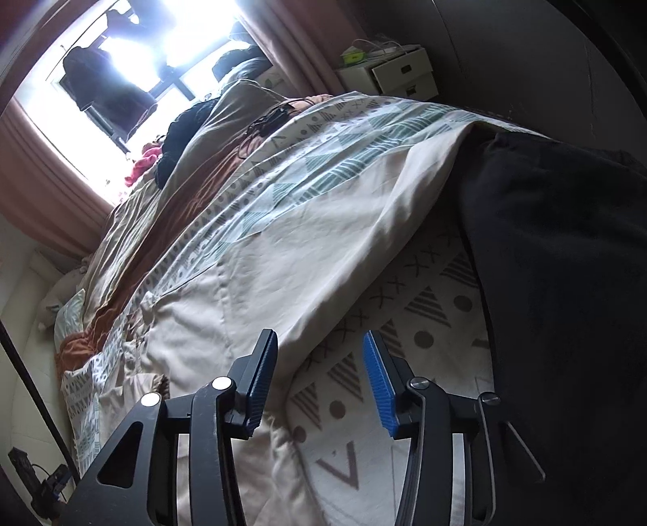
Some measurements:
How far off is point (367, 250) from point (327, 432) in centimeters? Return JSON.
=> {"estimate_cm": 13.4}
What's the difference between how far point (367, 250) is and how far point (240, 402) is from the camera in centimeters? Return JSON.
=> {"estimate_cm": 10.3}
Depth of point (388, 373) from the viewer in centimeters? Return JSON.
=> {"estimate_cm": 8.4}
